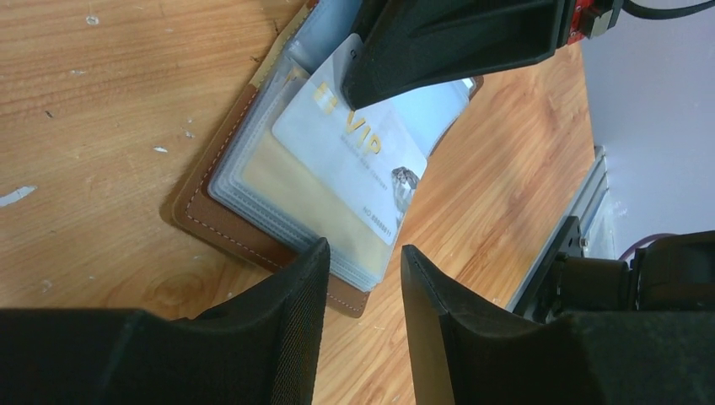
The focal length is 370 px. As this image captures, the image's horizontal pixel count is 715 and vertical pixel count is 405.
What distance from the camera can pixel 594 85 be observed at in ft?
1.78

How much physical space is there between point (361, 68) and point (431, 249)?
128mm

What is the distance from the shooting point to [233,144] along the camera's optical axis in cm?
12.9

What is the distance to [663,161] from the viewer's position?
538mm

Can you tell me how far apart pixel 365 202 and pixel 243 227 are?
0.183 ft

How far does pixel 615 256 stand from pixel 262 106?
0.70 metres

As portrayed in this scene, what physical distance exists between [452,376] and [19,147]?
0.12m

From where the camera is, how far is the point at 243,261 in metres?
0.14

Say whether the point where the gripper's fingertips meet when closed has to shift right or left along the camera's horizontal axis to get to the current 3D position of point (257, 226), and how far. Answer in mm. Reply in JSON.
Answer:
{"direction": "left", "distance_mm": 39}

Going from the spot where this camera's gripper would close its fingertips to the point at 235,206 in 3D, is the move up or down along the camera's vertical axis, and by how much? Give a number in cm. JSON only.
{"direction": "up", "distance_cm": 1.8}

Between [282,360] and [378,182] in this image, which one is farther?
[378,182]

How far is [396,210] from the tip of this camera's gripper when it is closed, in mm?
38

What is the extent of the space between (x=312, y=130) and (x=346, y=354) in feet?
0.35

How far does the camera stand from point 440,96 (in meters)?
0.19

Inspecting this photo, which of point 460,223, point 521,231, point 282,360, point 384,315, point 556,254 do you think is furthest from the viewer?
point 556,254

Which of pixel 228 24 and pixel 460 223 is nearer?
pixel 228 24

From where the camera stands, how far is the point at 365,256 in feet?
0.55

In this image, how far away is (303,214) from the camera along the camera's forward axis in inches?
5.65

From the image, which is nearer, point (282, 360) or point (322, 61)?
point (282, 360)

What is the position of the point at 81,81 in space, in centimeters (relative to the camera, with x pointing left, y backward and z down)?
(8.1, -10.3, -3.6)

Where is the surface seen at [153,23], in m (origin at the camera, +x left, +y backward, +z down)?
(0.068, -0.117, -0.059)

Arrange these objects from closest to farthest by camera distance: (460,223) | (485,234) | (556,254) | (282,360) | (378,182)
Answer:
(282,360)
(378,182)
(460,223)
(485,234)
(556,254)

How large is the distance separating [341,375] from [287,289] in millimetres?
100

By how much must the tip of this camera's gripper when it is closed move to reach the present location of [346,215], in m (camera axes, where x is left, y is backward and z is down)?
(0.007, -0.009, -0.014)

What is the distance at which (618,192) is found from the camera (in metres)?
0.60

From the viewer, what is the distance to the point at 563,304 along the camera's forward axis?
357mm

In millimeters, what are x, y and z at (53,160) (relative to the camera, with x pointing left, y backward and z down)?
(85, -99, -13)
